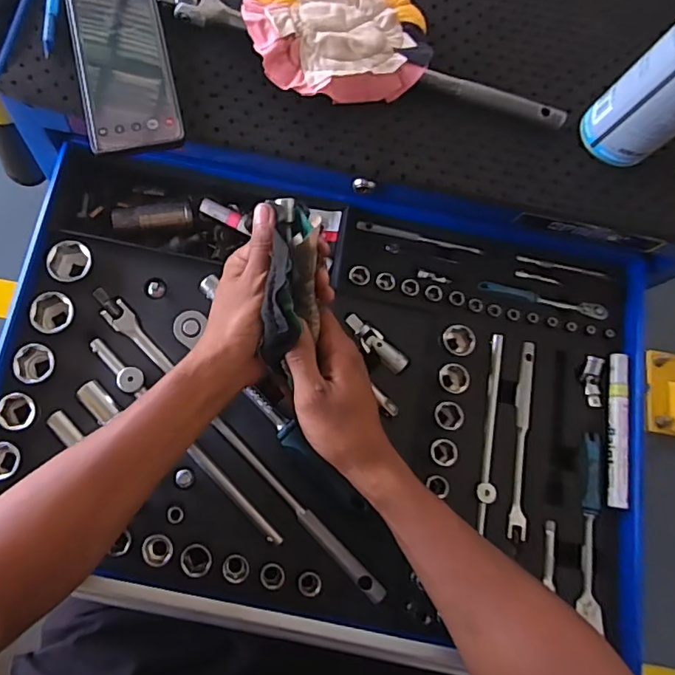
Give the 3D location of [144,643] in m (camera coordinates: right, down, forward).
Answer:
(-0.172, 0.272, 0.441)

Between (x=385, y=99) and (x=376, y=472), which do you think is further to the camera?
(x=385, y=99)

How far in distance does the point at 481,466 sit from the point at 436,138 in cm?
29.8

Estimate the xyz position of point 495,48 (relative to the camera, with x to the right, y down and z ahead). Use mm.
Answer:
(139, -266, 518)

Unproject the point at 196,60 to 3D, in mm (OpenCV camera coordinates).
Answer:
(-124, -242, 446)

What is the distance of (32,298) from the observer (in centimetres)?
43.5

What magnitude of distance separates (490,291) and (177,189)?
0.333 meters

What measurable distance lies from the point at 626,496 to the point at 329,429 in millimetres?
294

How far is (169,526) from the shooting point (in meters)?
0.423

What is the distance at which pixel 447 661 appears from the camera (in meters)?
0.422

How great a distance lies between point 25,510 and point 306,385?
0.705ft

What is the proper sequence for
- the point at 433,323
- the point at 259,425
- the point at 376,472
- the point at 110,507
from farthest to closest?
the point at 433,323, the point at 259,425, the point at 376,472, the point at 110,507

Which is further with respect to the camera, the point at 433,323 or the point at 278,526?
the point at 433,323

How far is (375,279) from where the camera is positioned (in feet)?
1.708

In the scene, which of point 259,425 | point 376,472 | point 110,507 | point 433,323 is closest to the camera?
point 110,507

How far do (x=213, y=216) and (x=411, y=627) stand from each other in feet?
1.335

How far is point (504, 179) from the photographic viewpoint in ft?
1.599

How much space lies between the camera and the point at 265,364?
0.422 meters

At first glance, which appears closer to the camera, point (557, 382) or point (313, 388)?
point (313, 388)

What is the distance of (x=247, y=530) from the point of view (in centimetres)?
44.2

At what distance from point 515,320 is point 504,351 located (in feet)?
0.107

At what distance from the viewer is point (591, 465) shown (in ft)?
1.749

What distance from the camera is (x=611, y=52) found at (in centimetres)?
53.5
